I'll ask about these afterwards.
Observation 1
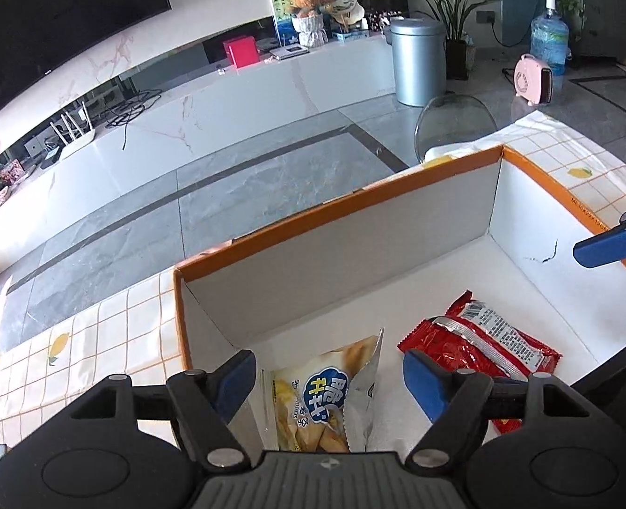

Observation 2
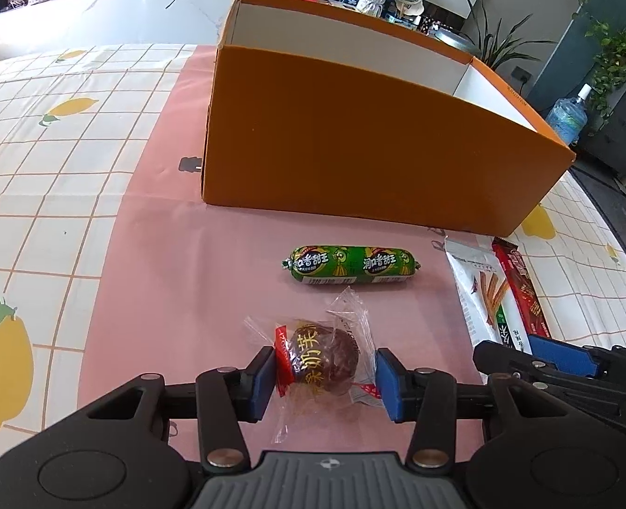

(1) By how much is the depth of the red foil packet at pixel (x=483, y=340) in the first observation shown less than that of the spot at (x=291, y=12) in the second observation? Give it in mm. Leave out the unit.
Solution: 57
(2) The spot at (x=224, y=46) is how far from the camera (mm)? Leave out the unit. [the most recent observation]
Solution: 149
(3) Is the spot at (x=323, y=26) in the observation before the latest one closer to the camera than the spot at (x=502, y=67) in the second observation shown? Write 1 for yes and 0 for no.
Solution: 1
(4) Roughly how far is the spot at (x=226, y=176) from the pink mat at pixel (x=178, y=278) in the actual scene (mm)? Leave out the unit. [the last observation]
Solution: 71
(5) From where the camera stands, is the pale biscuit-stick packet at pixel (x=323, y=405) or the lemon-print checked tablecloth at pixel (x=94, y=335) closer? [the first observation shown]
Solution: pale biscuit-stick packet
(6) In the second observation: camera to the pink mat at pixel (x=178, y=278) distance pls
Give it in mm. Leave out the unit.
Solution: 192
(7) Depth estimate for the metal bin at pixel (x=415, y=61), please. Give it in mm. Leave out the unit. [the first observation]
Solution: 1288
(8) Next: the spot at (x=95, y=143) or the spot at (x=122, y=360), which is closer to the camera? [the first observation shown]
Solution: spot at (x=122, y=360)
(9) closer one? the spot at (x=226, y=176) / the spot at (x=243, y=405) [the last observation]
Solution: spot at (x=243, y=405)
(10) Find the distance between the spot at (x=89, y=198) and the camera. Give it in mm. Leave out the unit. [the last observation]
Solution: 210
